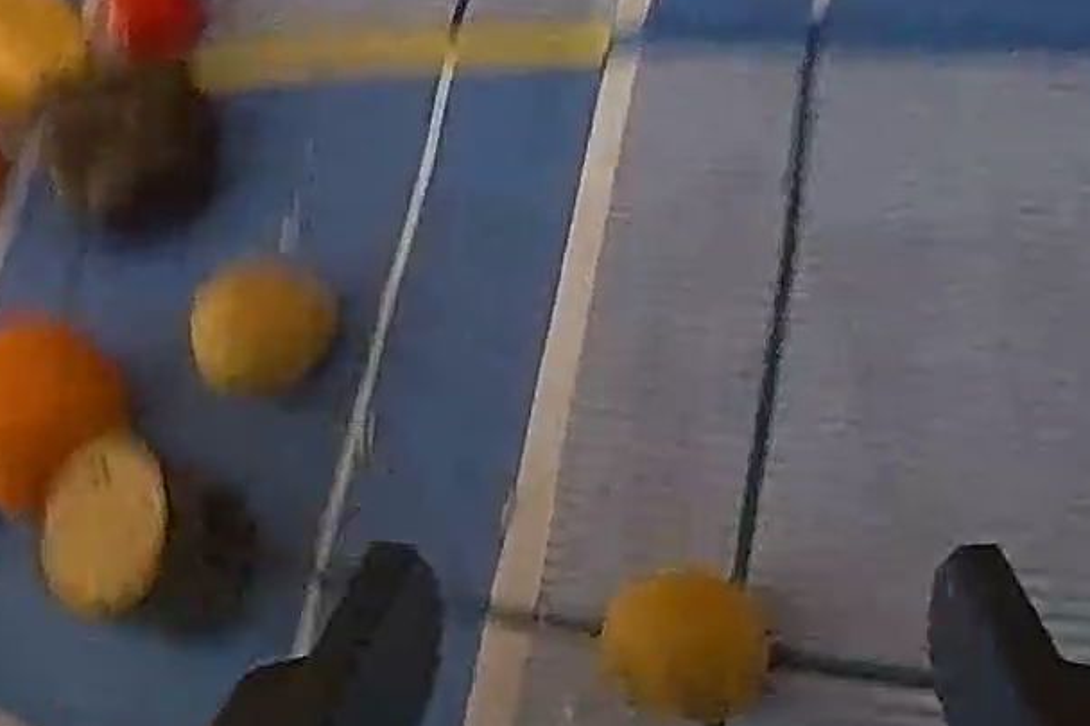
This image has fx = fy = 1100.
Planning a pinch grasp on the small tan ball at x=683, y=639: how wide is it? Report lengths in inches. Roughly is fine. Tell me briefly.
The width of the small tan ball at x=683, y=639 is 1 inch.

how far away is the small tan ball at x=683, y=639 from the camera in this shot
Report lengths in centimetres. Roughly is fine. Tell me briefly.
The distance from the camera to the small tan ball at x=683, y=639 is 16 centimetres.

